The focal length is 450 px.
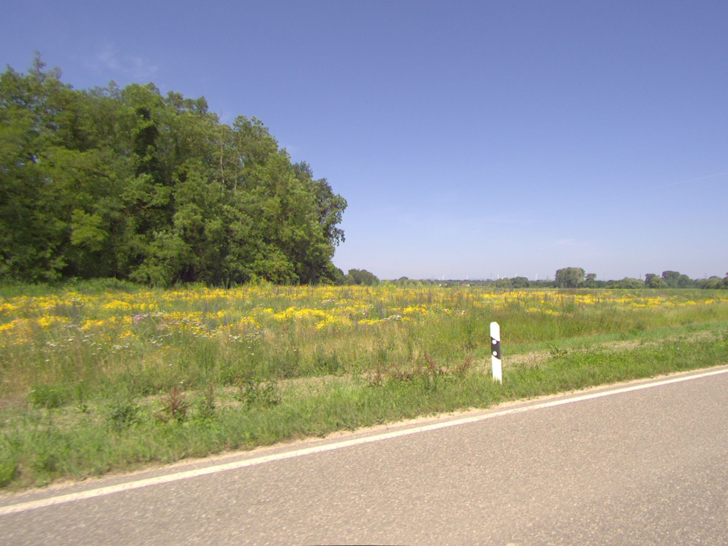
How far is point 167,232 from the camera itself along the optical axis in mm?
40225

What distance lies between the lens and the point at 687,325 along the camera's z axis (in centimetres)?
2072

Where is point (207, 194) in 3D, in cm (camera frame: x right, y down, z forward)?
(-1502, -726, 4299)

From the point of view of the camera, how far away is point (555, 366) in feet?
24.1

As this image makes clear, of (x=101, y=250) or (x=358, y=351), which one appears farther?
(x=101, y=250)

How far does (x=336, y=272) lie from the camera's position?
68532mm

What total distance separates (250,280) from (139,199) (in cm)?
1328

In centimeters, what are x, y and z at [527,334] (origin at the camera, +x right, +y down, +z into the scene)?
(563, 202, 1548)

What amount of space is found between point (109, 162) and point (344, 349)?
125ft

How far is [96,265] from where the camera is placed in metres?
40.4

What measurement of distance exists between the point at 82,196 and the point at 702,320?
148 ft

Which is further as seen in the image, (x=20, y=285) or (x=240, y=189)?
(x=240, y=189)

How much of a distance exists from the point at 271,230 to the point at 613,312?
39254mm

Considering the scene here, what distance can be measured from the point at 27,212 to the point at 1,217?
1.76 m

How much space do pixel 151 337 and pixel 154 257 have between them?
1345 inches

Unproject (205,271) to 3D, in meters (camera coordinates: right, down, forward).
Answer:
(-15.60, -0.09, 43.96)

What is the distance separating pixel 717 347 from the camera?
9.18 metres

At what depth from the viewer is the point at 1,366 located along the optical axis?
27.0 ft

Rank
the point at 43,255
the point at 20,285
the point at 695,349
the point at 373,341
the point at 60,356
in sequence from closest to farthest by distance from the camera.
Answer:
the point at 60,356, the point at 695,349, the point at 373,341, the point at 20,285, the point at 43,255

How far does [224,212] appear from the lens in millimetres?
47555

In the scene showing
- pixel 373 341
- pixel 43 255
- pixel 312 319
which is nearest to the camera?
pixel 373 341

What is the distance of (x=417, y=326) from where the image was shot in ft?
43.6

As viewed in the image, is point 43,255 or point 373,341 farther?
point 43,255
